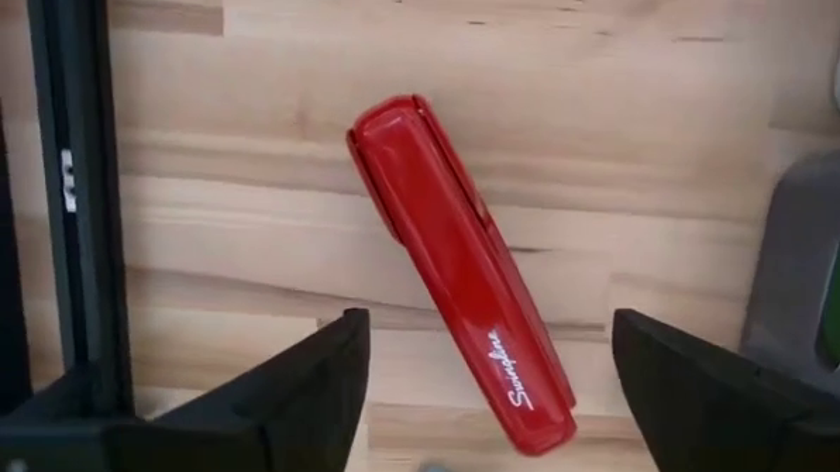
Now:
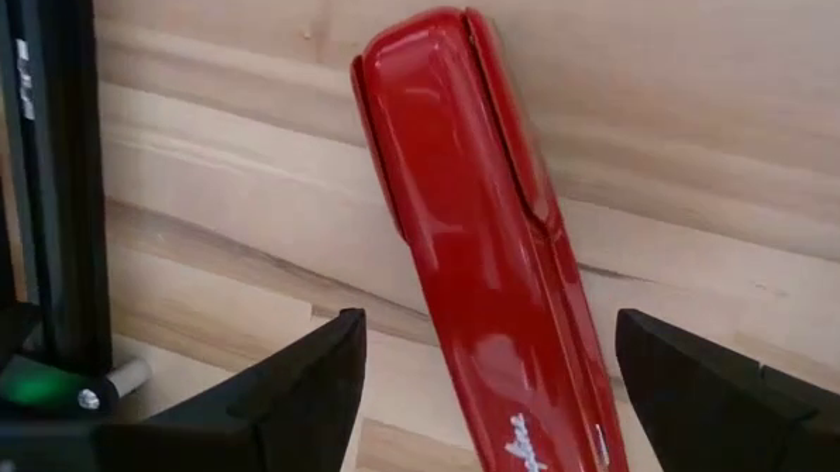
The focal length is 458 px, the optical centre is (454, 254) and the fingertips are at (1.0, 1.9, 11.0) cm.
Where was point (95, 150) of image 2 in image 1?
[119, 228]
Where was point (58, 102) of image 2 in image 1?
[96, 193]
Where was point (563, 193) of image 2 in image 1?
[488, 202]
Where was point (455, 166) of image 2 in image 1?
[428, 191]
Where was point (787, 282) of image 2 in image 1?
[635, 235]
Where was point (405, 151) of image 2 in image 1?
[395, 190]
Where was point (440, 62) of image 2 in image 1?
[405, 129]
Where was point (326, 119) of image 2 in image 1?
[317, 178]
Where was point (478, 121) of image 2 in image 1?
[436, 164]
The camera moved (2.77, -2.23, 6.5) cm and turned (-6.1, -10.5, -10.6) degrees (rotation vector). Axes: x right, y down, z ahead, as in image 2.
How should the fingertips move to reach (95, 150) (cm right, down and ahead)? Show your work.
Same point in image 1: (119, 228)
Lens distortion: small
Corrected for the turn = (119, 228) rotated by (6.1, 10.5, 10.6) degrees = (242, 135)
Parallax in x = 242 − 95 = 147 px
Pixels from centre = 242 − 454 = -212 px
Depth = (focal length × move right − pixels from centre × move ahead) / parallax = (458 × 2.77 − (-212) × 6.5) / 147 = (1268.66 − (-1378)) / 147 = 2646.66 / 147 = 18.0 cm
Right of the camera ≈ -14.4 cm
Down from the camera ≈ -4.2 cm
Offset = (right, down, depth) − fingertips = (-14.4, -4.2, 18.0) − (1.0, 1.9, 11.0) = (-15.4, -6.1, 7.0) cm
Between the fingers? no
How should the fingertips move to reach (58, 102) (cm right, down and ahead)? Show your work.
Same point in image 1: (96, 193)
Lens distortion: small
Corrected for the turn = (96, 193) rotated by (6.1, 10.5, 10.6) degrees = (227, 100)
Parallax in x = 227 − 58 = 169 px
Pixels from centre = 227 − 454 = -227 px
Depth = (focal length × move right − pixels from centre × move ahead) / parallax = (458 × 2.77 − (-227) × 6.5) / 169 = (1268.66 − (-1475.5)) / 169 = 2744.16 / 169 = 16.2 cm
Right of the camera ≈ -14.2 cm
Down from the camera ≈ -5.5 cm
Offset = (right, down, depth) − fingertips = (-14.2, -5.5, 16.2) − (1.0, 1.9, 11.0) = (-15.2, -7.4, 5.2) cm
Between the fingers? no
